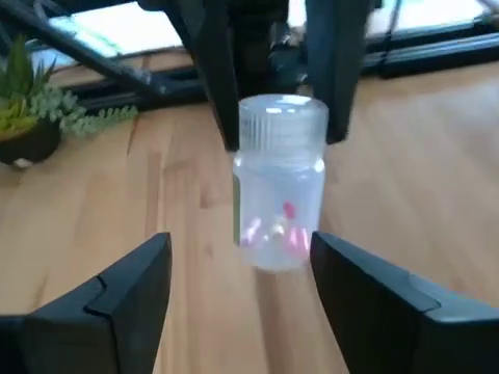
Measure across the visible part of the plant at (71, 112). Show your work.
Physical size: about 10.2 cm
Edge pixels: (30, 102), (115, 123)
Size in pixels = sqrt((115 - 30)^2 + (123 - 102)^2) = 88 px
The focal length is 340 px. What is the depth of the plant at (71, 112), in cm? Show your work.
Distance = focal length * physical size / size in pixels = 340 * 10.2 / 88 = 39.4 cm
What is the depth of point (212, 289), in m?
0.282
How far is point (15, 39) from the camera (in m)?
0.384
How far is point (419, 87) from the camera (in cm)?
41.4
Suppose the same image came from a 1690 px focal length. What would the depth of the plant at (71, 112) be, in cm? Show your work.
Distance = focal length * physical size / size in pixels = 1690 * 10.2 / 88 = 195.9 cm
